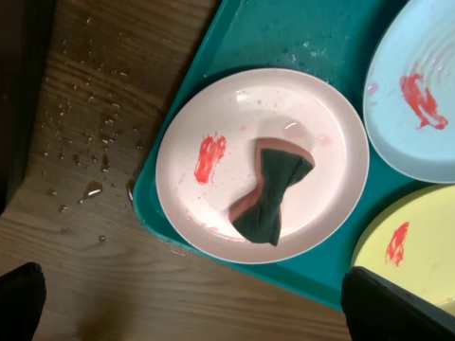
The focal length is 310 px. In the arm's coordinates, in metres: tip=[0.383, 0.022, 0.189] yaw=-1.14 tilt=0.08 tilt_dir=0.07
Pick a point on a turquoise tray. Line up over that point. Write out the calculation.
Turquoise tray: pixel (314, 37)
Where the gripper would land: (188, 131)
Gap right in the image: about 0.101 m
Gap up in the image: about 0.077 m
Image right, in the arm's axes = (cos(yaw), sin(yaw)) = (cos(-1.14), sin(-1.14)) = (0.418, -0.909)
Image up, in the arm's axes = (-sin(yaw), cos(yaw)) = (0.909, 0.418)
Move = gap right * image right + gap up * image up = 0.101 * (0.418, -0.909) + 0.077 * (0.909, 0.418) = (0.112, -0.060) m
Goal = tip + move = (0.383, 0.022) + (0.112, -0.060) = (0.495, -0.038) m
Length of the move = sqrt(0.112^2 + (-0.060)^2) = 0.127 m
Lined up before the move (within 0.02 m)? 0.127 >= 0.02, so no
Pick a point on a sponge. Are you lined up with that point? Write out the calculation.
Sponge: pixel (284, 164)
Where the gripper would land: (188, 131)
Gap right in the image: about 0.079 m
Gap up in the image: about -0.021 m
Image right, in the arm's axes = (cos(yaw), sin(yaw)) = (cos(-1.14), sin(-1.14)) = (0.418, -0.909)
Image up, in the arm's axes = (-sin(yaw), cos(yaw)) = (0.909, 0.418)
Move = gap right * image right + gap up * image up = 0.079 * (0.418, -0.909) + (-0.021) * (0.909, 0.418) = (0.014, -0.081) m
Goal = tip + move = (0.383, 0.022) + (0.014, -0.081) = (0.397, -0.059) m
Length of the move = sqrt(0.014^2 + (-0.081)^2) = 0.082 m
Lined up (within 0.02 m)? 0.082 >= 0.02, so no
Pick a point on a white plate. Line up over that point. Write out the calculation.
White plate: pixel (267, 102)
Where the gripper would land: (188, 131)
Gap right in the image: about 0.068 m
Gap up in the image: about 0.025 m
Image right, in the arm's axes = (cos(yaw), sin(yaw)) = (cos(-1.14), sin(-1.14)) = (0.418, -0.909)
Image up, in the arm's axes = (-sin(yaw), cos(yaw)) = (0.909, 0.418)
Move = gap right * image right + gap up * image up = 0.068 * (0.418, -0.909) + 0.025 * (0.909, 0.418) = (0.051, -0.051) m
Goal = tip + move = (0.383, 0.022) + (0.051, -0.051) = (0.434, -0.029) m
Length of the move = sqrt(0.051^2 + (-0.051)^2) = 0.072 m
Lined up before the move (within 0.02 m)? 0.072 >= 0.02, so no
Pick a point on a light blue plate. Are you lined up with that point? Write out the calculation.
Light blue plate: pixel (430, 126)
Where the gripper would land: (188, 131)
Gap right in the image: about 0.215 m
Gap up in the image: about 0.007 m
Image right, in the arm's axes = (cos(yaw), sin(yaw)) = (cos(-1.14), sin(-1.14)) = (0.418, -0.909)
Image up, in the arm's axes = (-sin(yaw), cos(yaw)) = (0.909, 0.418)
Move = gap right * image right + gap up * image up = 0.215 * (0.418, -0.909) + 0.007 * (0.909, 0.418) = (0.096, -0.193) m
Goal = tip + move = (0.383, 0.022) + (0.096, -0.193) = (0.479, -0.171) m
Length of the move = sqrt(0.096^2 + (-0.193)^2) = 0.216 m
Lined up (within 0.02 m)? 0.216 >= 0.02, so no
